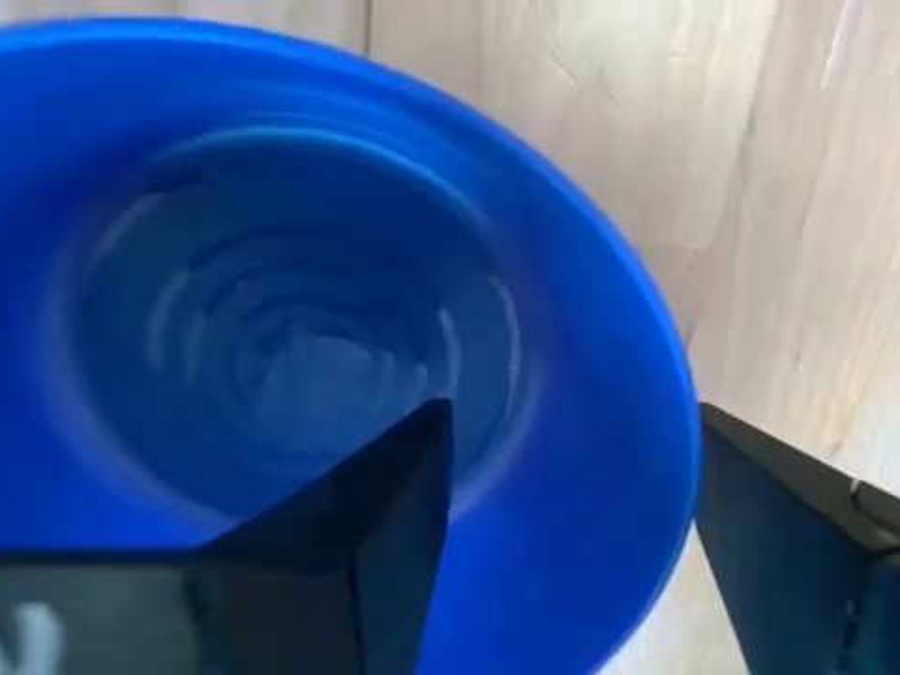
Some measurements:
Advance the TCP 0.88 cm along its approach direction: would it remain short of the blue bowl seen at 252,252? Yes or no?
Yes.
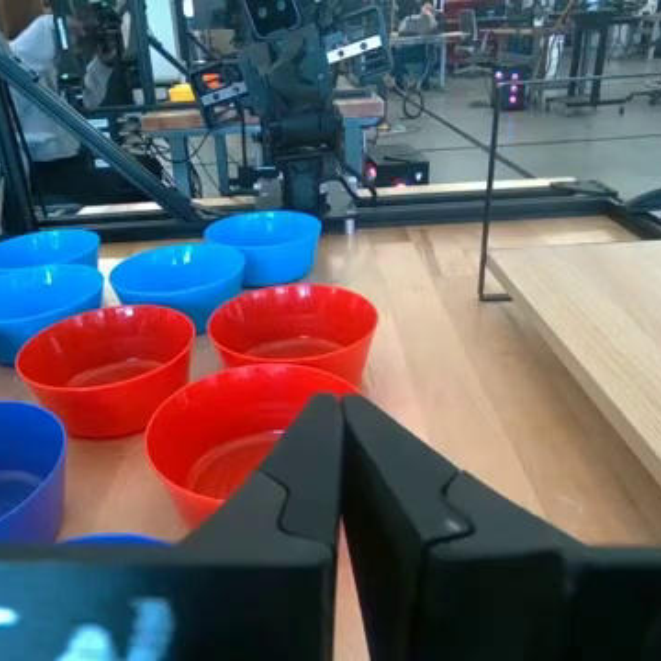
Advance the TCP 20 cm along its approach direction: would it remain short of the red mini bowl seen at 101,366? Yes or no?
Yes.
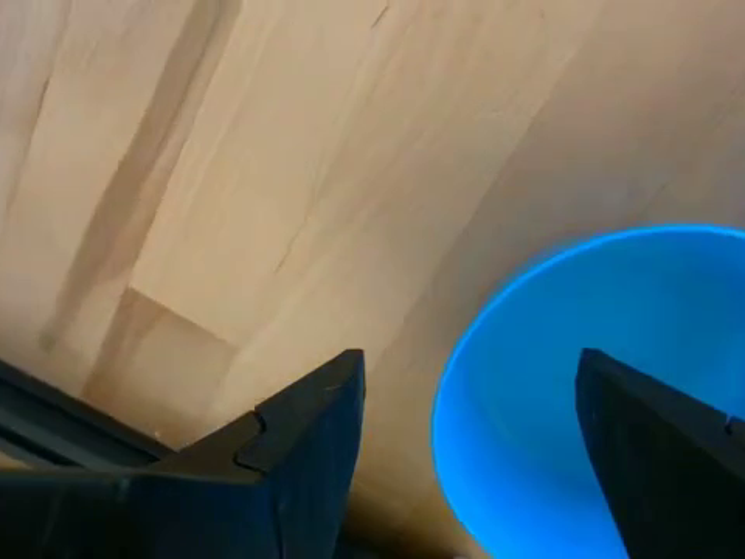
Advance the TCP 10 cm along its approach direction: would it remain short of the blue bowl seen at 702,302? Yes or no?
No.
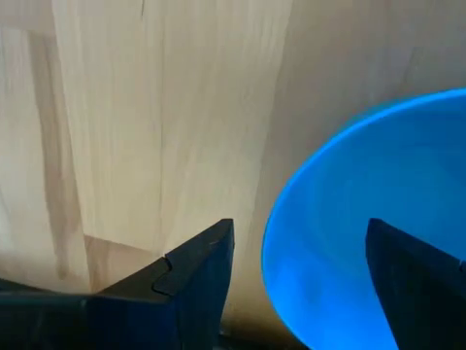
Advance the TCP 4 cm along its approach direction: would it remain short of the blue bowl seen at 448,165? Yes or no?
No.
